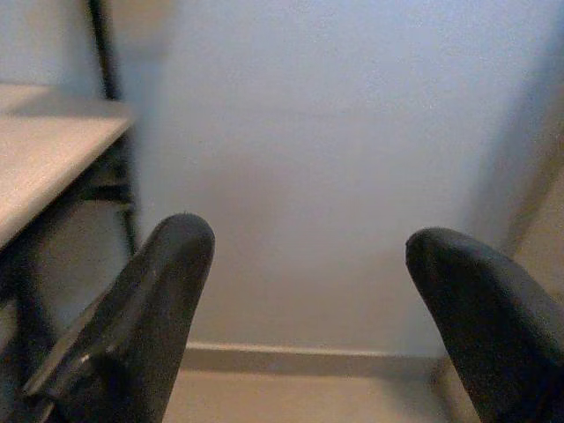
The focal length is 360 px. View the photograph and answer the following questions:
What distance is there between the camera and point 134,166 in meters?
0.575

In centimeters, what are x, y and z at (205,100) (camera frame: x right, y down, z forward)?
(-11.9, -16.6, 53.7)

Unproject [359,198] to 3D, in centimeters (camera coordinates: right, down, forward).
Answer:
(13.1, -2.2, 64.0)

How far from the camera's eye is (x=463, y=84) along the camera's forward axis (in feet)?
1.796

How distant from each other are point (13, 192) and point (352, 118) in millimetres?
445

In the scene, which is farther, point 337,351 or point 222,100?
point 337,351

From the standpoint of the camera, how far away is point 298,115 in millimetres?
559

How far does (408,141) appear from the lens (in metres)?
0.591

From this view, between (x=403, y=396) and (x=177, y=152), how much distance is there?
29.40 inches

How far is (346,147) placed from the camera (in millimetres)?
591

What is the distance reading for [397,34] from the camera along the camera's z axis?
1.666 feet

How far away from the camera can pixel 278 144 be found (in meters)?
0.580

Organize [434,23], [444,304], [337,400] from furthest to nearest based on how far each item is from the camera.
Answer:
[337,400] > [434,23] > [444,304]

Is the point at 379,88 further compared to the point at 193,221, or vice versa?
the point at 379,88

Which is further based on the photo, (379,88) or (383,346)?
(383,346)

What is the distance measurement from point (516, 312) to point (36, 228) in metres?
0.406

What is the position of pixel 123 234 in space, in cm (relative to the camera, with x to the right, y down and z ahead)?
(-27.5, 4.1, 61.3)

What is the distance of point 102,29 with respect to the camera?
0.454 metres

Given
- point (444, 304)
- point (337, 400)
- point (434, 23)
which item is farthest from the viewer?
point (337, 400)

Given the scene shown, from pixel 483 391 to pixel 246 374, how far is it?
873mm

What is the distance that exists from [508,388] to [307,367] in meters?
0.864

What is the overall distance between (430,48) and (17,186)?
0.540m

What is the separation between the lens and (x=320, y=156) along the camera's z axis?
0.595 metres
